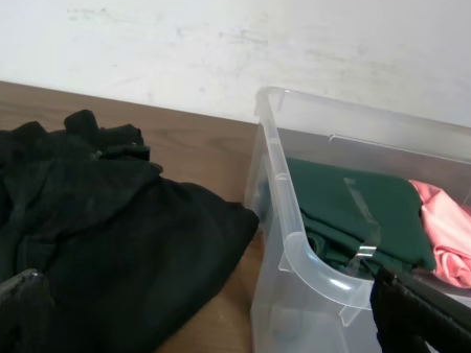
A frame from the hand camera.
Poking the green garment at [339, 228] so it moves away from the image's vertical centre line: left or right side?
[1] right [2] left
[2]
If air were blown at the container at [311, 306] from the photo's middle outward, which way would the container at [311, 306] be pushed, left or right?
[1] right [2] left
[1]
